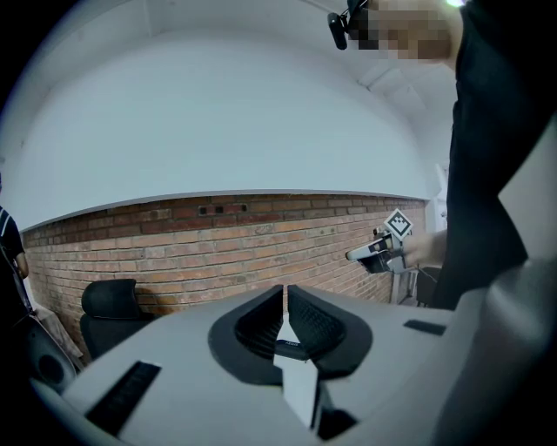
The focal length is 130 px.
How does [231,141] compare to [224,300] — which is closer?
[224,300]

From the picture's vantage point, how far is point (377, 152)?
33.93 inches

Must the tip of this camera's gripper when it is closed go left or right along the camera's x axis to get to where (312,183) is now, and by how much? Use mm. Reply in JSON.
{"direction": "right", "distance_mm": 153}

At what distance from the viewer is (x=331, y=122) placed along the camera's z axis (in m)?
0.689

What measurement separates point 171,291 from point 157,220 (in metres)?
0.348

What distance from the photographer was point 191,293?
0.524 m

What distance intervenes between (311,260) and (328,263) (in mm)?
142

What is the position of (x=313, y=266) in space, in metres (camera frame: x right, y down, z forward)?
(0.207, 0.266, 0.761)

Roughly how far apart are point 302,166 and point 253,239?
1.408 feet

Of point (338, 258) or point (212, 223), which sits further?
point (338, 258)

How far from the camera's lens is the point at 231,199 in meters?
0.618

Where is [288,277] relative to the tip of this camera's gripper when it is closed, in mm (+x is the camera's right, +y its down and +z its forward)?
(42, 255, 591)

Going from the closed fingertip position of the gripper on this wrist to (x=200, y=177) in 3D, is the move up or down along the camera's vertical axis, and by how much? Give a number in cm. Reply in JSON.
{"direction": "up", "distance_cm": 22.4}

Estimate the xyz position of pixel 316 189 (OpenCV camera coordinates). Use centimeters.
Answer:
(17.9, -16.0, 61.8)

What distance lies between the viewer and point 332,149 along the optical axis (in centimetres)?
67.1

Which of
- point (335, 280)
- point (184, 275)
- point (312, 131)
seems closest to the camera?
point (184, 275)

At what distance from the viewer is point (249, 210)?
25.41 inches

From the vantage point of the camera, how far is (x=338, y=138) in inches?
27.61

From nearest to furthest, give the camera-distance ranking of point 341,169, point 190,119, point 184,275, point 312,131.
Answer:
point 190,119 < point 184,275 < point 312,131 < point 341,169

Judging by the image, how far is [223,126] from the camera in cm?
47.1

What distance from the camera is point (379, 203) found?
1039 mm

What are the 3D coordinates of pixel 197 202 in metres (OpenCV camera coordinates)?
(-0.389, -0.093, 0.559)

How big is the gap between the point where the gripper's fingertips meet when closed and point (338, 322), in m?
0.062

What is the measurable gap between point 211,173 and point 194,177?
65 millimetres

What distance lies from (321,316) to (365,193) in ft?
3.219

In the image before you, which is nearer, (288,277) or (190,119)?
(190,119)

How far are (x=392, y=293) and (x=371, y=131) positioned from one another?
167.2 cm
